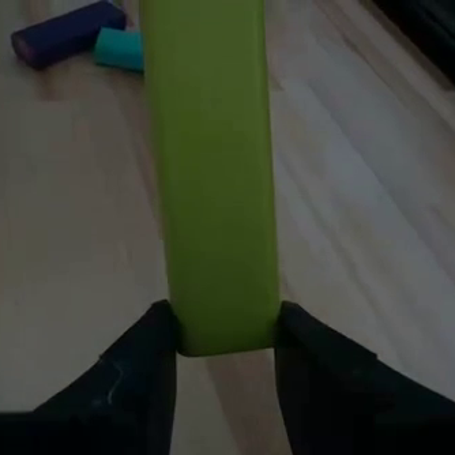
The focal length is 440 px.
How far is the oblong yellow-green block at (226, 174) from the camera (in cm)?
9.0
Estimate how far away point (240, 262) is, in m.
0.09
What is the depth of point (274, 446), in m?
0.17
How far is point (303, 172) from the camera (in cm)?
25.8
